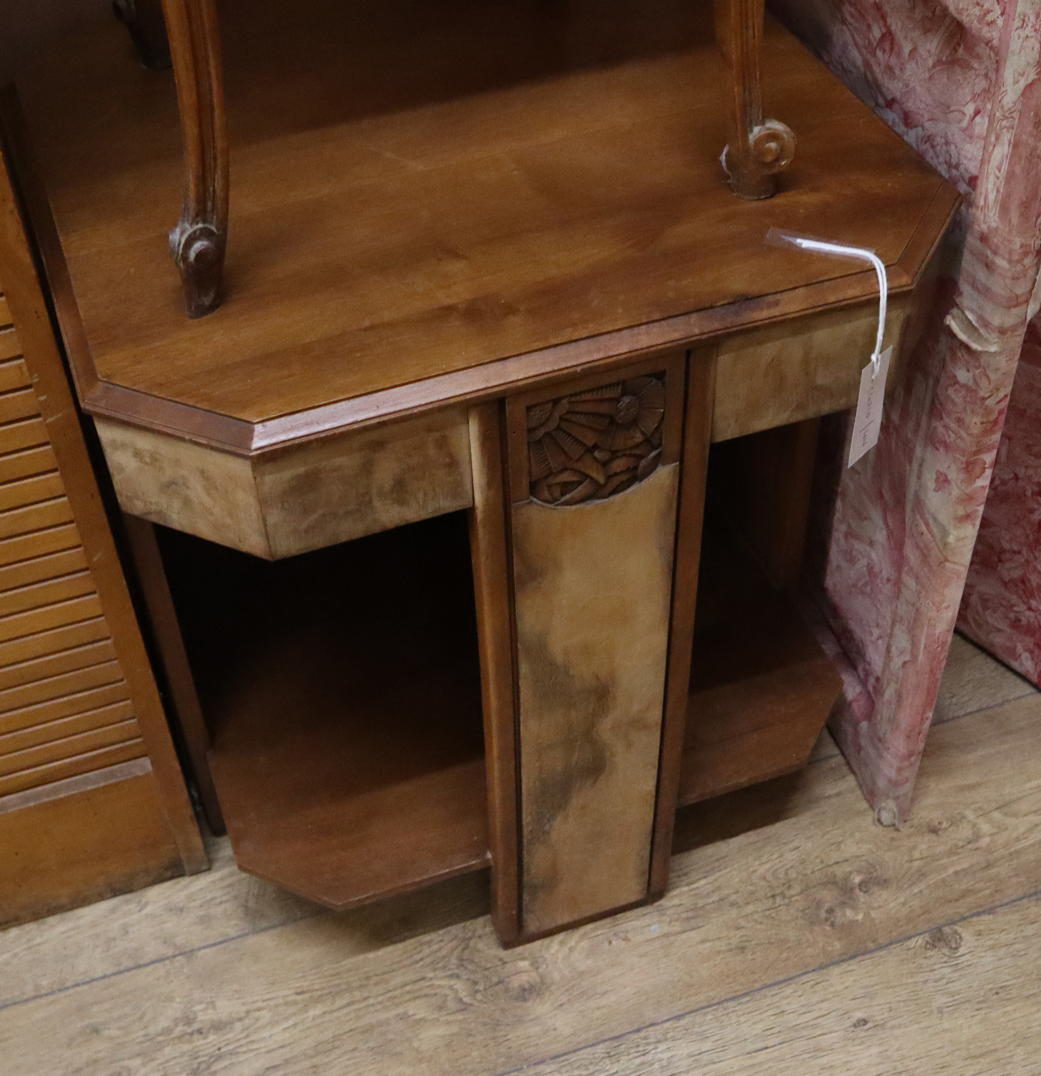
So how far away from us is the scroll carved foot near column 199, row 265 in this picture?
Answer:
123.3 cm.
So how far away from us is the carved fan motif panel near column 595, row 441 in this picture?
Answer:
126.3 cm.
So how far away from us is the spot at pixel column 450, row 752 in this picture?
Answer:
158.9 cm.
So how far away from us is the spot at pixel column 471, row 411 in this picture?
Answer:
121.9 cm.
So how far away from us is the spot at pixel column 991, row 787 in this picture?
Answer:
170.6 cm.
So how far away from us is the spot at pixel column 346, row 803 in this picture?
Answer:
155.7 cm.
